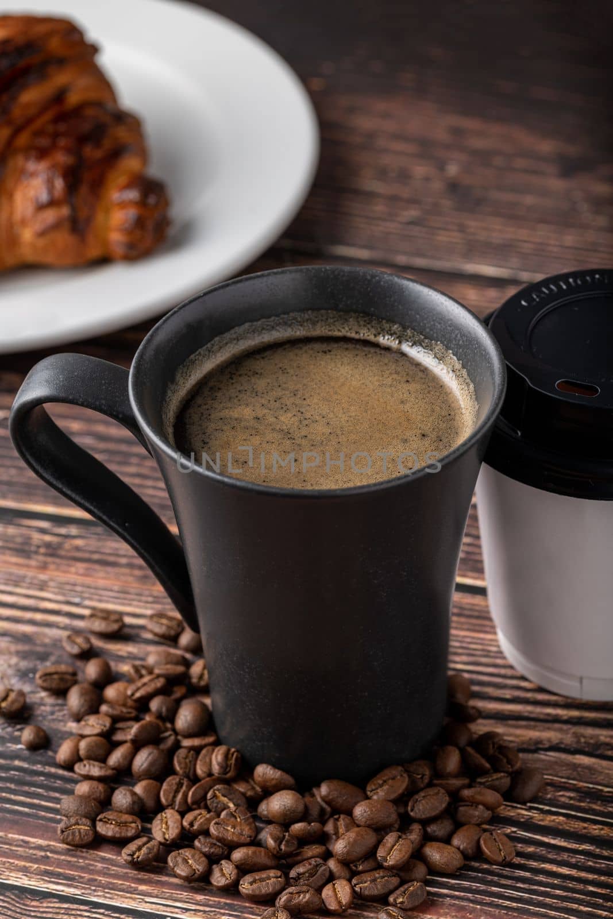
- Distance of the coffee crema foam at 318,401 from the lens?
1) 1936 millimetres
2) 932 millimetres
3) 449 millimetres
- 3)
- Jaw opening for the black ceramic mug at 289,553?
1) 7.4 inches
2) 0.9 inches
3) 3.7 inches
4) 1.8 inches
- 3)
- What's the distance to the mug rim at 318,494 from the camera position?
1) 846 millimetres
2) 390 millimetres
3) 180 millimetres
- 2)
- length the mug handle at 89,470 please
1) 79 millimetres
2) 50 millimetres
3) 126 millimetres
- 1)
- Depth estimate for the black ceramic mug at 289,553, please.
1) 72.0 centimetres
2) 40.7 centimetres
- 2)
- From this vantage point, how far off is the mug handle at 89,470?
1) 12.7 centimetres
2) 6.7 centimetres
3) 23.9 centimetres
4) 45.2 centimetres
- 4)
